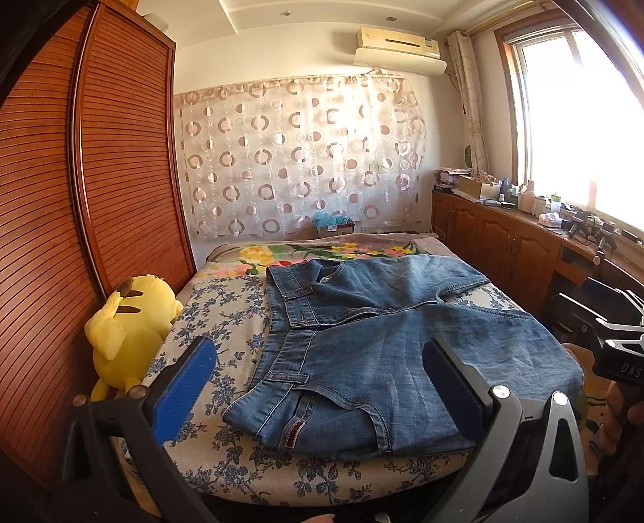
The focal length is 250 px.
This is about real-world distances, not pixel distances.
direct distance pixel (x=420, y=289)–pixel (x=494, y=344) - 0.18m
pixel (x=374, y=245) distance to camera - 1.47m
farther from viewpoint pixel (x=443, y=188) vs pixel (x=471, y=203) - Pixel (x=443, y=188)
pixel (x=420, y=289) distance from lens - 0.44m
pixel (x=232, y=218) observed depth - 2.15m
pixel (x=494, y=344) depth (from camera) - 0.31m
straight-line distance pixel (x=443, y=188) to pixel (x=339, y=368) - 2.25m
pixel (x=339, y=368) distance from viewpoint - 0.29m
